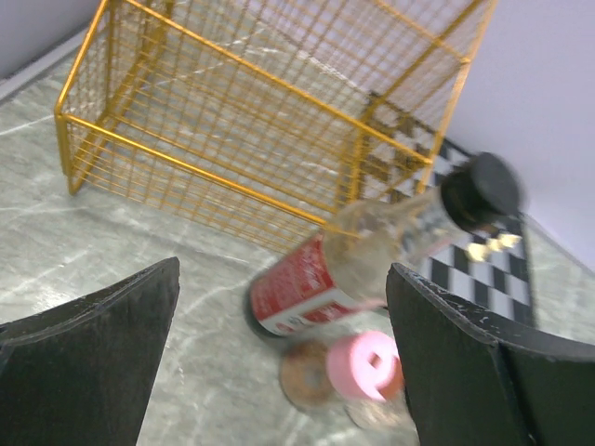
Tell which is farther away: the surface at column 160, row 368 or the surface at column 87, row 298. surface at column 160, row 368
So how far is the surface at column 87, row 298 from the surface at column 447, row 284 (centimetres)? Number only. 42.4
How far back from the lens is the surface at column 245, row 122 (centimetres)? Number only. 42.8
